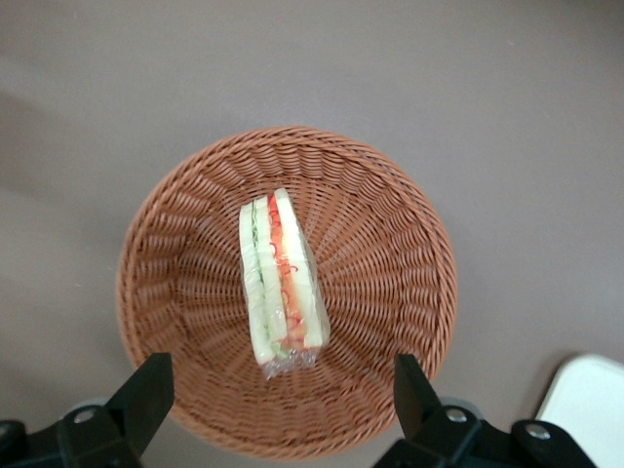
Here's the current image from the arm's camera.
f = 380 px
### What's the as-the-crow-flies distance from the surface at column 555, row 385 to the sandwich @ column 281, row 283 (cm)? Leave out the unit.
32.6

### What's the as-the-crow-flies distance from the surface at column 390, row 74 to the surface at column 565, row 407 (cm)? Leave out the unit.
39.1

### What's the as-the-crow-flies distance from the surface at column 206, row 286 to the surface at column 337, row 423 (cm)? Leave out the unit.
17.9

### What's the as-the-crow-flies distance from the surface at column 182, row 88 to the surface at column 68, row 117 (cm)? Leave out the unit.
11.2

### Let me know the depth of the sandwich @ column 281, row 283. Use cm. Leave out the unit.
27.2

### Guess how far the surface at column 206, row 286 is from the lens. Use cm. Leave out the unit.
36.4

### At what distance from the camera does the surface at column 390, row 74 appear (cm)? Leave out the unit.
36.5

